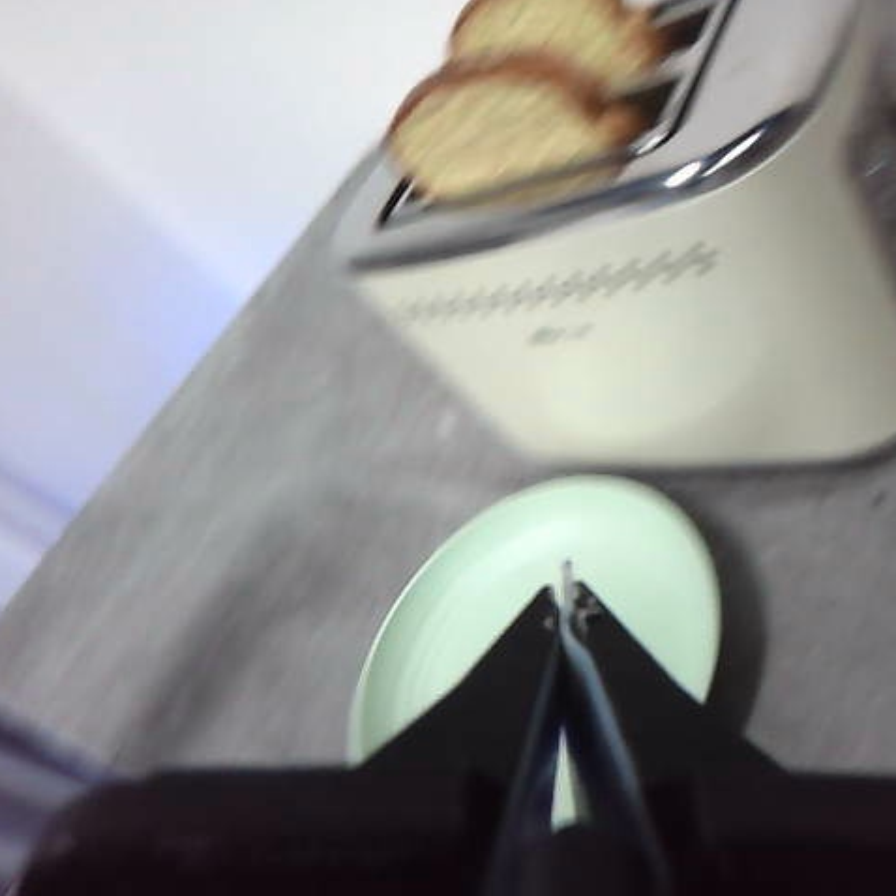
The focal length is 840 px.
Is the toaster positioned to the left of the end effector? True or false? false
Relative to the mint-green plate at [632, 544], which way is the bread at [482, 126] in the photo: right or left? left
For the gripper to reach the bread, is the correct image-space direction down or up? up
